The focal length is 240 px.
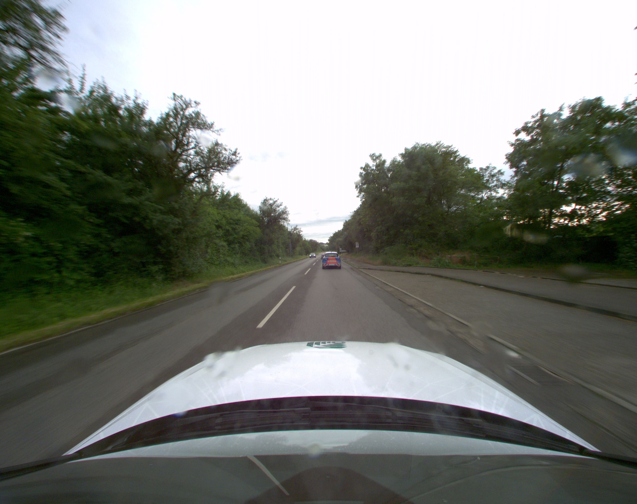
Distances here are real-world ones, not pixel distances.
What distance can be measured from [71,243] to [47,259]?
1114 millimetres

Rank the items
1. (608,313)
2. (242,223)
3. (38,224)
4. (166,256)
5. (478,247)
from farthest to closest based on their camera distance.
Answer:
(242,223) → (478,247) → (166,256) → (38,224) → (608,313)

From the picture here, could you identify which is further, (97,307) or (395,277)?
(395,277)

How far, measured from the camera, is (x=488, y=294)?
7500 mm

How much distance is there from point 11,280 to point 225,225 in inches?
728

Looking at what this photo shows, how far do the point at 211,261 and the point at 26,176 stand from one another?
12148 mm

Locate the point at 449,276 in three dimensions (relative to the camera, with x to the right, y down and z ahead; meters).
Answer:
(6.08, 1.22, 11.42)

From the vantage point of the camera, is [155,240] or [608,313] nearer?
[608,313]

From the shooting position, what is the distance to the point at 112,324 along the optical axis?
19.8ft

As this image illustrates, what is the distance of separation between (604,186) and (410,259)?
11.7m

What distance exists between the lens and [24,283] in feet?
27.0

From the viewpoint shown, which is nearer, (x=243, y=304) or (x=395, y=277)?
(x=243, y=304)

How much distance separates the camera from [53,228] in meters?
8.89

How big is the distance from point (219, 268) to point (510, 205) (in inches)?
899

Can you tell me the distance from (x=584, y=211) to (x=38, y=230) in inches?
1141

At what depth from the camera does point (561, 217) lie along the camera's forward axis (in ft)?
57.7

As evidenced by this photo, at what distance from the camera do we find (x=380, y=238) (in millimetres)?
27711

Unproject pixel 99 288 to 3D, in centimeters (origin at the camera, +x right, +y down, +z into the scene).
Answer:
(-925, 155, 989)

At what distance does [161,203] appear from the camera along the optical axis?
1217cm

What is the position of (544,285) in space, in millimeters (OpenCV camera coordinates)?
(7251, 1120, 7798)

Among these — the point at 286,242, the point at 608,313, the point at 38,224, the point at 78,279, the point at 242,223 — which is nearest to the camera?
the point at 608,313

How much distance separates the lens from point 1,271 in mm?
7315

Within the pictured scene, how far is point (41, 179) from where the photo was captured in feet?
26.6
